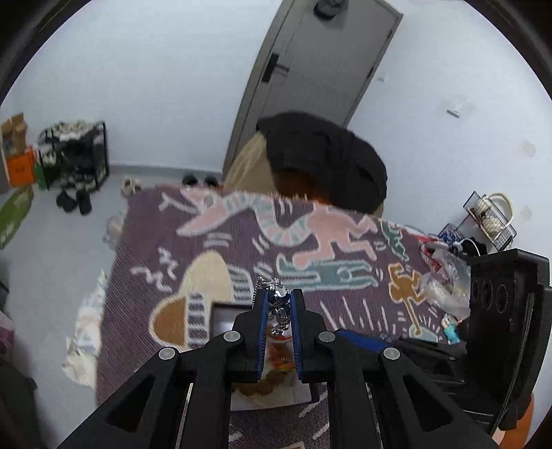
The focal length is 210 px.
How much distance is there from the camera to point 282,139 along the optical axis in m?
0.54

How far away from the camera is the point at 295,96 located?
128.8 centimetres

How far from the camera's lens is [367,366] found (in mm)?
64

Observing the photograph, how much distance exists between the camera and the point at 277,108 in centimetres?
134.2

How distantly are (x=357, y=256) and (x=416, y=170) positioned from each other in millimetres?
932

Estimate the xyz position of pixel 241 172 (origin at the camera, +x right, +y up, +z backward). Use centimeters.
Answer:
(-10.4, 19.5, -58.8)

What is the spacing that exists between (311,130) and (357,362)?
63.0cm

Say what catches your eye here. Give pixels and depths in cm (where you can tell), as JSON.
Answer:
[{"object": "patterned purple cloth", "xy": [214, 221], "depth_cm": 36.2}, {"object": "small figurine", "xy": [452, 328]}, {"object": "silver chain necklace", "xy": [279, 313]}, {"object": "box", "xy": [221, 319], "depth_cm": 20.8}, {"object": "black garment", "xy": [328, 159], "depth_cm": 61.0}]

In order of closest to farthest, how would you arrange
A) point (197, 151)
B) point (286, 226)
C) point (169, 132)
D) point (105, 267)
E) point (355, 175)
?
point (286, 226)
point (355, 175)
point (105, 267)
point (169, 132)
point (197, 151)

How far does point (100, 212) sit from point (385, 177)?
1.66 m

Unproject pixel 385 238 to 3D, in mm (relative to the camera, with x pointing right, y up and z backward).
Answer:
(290, 6, -520)

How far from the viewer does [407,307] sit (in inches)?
15.16

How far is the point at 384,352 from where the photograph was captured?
0.07 metres

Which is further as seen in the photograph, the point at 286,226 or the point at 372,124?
the point at 372,124

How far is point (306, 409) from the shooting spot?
0.20m

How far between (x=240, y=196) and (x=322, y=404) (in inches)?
14.54

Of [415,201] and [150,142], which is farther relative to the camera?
[150,142]

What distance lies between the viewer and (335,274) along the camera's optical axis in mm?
379
